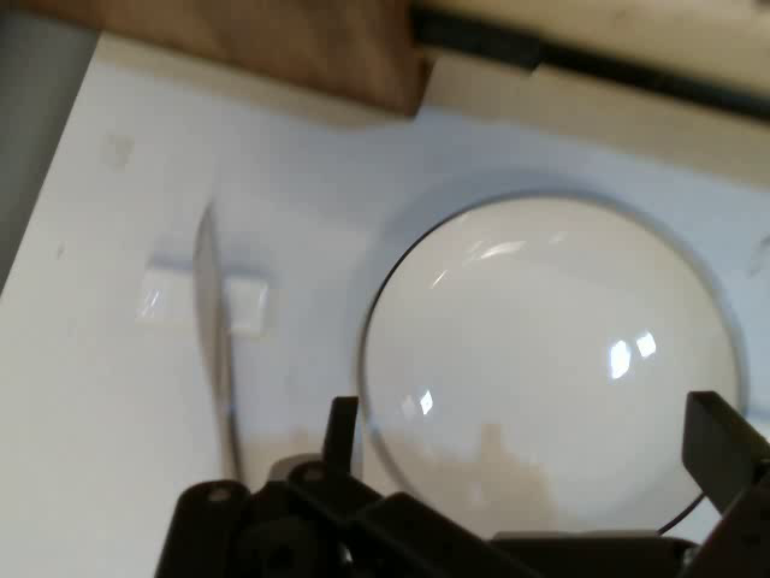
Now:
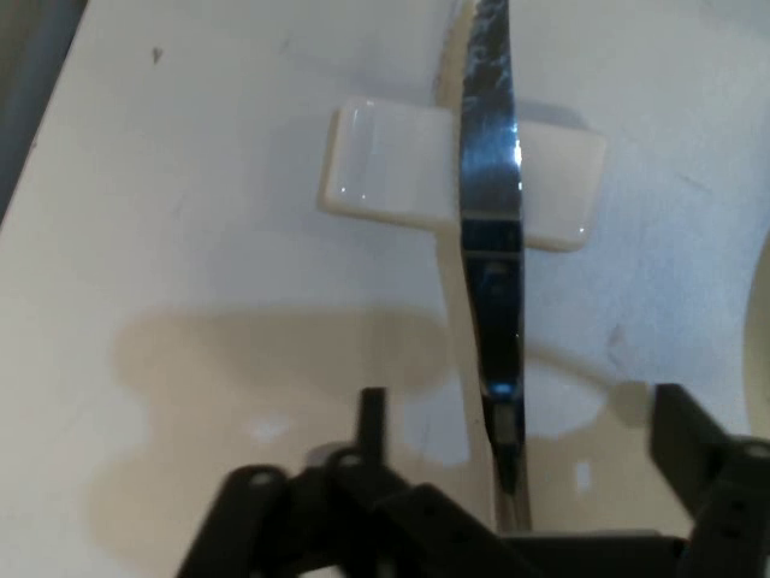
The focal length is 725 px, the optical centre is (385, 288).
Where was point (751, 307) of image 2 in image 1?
[356, 370]
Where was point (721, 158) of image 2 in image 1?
[341, 294]
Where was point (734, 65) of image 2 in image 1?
[347, 246]
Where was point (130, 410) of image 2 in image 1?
[42, 443]
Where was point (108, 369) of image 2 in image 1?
[31, 422]
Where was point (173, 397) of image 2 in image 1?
[64, 436]
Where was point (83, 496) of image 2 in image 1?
[17, 491]
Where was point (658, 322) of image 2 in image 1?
[311, 380]
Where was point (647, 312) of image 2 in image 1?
[306, 375]
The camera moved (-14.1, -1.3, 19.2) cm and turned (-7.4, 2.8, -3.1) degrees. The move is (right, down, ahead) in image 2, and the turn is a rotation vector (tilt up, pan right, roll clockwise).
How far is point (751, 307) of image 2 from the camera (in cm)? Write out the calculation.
Match in image 1: (356, 370)
Lens distortion: small
Without the rotation = (356, 370) rotated by (7.4, -2.8, 3.1) degrees = (319, 274)
Disparity in x = 319 - 751 = -432 px
Pixels from centre = 319 - 385 = -66 px
Depth = (focal length · move right - pixels from centre · move ahead) / disparity = (725 · (-14.1) - (-66) · 19.2) / (-432) = (-10222.5 - (-1267.2)) / (-432) = -8955.3 / (-432) = 20.7 cm
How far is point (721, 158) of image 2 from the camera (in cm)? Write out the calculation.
Match in image 1: (341, 294)
Lens distortion: small
Without the rotation = (341, 294) rotated by (7.4, -2.8, 3.1) degrees = (307, 196)
Disparity in x = 307 - 721 = -414 px
Pixels from centre = 307 - 385 = -78 px
Depth = (focal length · move right - pixels from centre · move ahead) / disparity = (725 · (-14.1) - (-78) · 19.2) / (-414) = (-10222.5 - (-1497.6)) / (-414) = -8724.9 / (-414) = 21.1 cm
